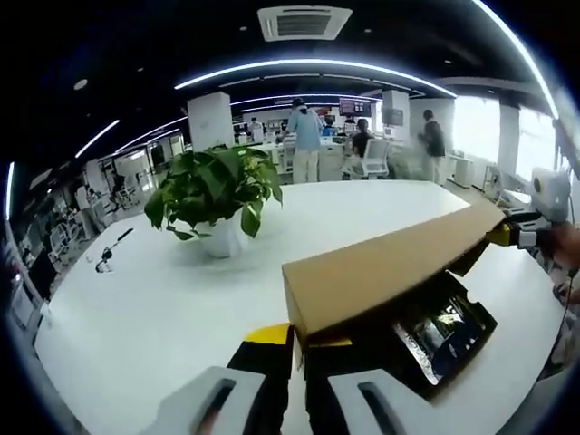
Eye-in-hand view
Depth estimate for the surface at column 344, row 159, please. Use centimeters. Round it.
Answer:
About 282 centimeters
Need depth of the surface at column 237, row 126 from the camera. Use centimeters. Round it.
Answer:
About 497 centimeters
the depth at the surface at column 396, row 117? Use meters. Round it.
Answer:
About 2.66 meters
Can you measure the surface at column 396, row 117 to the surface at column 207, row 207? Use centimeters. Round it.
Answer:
About 368 centimeters
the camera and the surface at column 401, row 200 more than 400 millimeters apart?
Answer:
Yes
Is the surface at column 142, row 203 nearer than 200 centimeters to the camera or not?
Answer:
No
